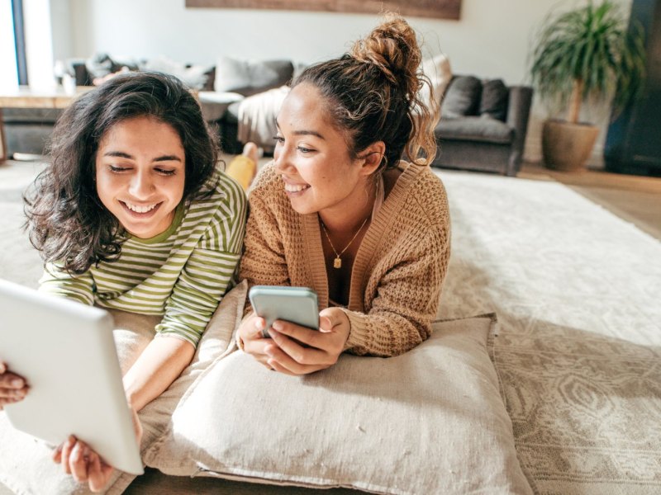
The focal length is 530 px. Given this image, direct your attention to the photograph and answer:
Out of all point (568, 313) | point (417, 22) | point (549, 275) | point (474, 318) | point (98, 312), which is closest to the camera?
point (98, 312)

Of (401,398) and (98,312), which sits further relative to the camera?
(401,398)

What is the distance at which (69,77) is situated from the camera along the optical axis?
3678mm

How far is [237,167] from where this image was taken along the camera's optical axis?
2.57 meters

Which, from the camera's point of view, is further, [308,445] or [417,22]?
[417,22]

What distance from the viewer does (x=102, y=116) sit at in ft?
3.48

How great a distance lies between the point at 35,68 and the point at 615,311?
18.5 ft

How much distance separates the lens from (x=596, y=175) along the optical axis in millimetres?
4973

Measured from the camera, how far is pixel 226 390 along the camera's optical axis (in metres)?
0.96

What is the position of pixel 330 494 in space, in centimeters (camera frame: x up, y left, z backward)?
(-43, 0, -93)

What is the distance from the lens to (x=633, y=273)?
2.26m

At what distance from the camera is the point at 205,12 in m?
5.35

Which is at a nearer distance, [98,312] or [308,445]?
[98,312]

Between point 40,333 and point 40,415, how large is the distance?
0.20 m

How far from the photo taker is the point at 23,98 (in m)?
3.11

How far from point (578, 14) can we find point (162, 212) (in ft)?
16.1

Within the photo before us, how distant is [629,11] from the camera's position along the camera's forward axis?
502 centimetres

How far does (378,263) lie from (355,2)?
4663 millimetres

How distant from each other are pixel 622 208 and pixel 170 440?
11.5 feet

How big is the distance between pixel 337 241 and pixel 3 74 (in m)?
5.08

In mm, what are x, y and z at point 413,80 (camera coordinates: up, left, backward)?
(377, -187, -1202)

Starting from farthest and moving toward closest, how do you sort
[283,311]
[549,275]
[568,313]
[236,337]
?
[549,275], [568,313], [236,337], [283,311]

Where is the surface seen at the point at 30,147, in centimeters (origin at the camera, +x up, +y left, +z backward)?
(77, 229, -406)
